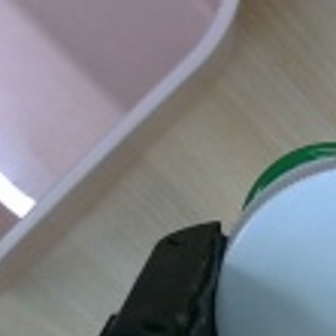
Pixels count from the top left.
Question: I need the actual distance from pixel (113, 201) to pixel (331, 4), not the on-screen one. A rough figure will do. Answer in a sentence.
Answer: The distance separating pixel (113, 201) and pixel (331, 4) is roughly 11 cm.

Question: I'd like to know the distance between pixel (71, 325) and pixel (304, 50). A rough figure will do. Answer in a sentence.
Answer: The distance separating pixel (71, 325) and pixel (304, 50) is roughly 14 cm.

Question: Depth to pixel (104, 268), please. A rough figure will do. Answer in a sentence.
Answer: The camera is separated from pixel (104, 268) by 26 cm.

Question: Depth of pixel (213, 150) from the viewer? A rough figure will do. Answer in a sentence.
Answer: In this image, the depth of pixel (213, 150) is roughly 25 cm.

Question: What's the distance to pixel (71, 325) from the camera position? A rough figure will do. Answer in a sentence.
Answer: The scene depth at pixel (71, 325) is 26 cm.

